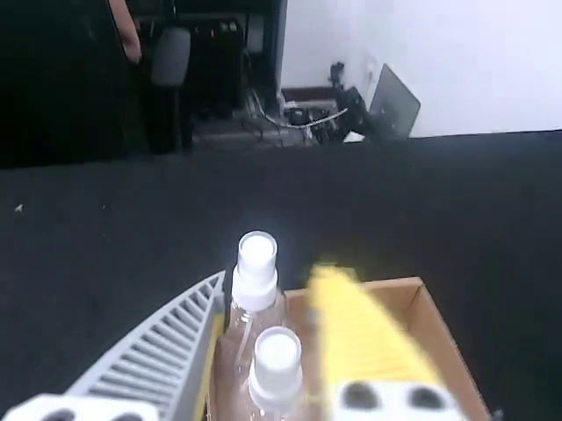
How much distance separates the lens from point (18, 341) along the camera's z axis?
0.925ft

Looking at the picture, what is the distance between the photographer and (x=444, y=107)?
1.01 metres

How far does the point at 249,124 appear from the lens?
1513mm

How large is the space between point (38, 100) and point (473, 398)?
24.57 inches

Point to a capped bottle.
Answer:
(277, 355)

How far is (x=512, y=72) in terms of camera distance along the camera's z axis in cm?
78.1

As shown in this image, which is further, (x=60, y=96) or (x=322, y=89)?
(x=322, y=89)

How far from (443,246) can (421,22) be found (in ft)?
2.96

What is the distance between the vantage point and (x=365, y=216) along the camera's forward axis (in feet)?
1.29

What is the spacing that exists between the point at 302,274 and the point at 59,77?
45.9cm

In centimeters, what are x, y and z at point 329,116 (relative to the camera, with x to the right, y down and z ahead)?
(23.4, -35.1, 157.7)

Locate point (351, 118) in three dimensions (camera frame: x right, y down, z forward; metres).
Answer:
(0.312, -0.331, 1.532)

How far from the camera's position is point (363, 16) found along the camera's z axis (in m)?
1.41

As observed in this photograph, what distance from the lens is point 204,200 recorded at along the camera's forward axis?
38.9cm

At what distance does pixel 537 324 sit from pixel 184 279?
0.952 ft

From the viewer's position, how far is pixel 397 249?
0.37m

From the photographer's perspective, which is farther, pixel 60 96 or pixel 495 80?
pixel 495 80
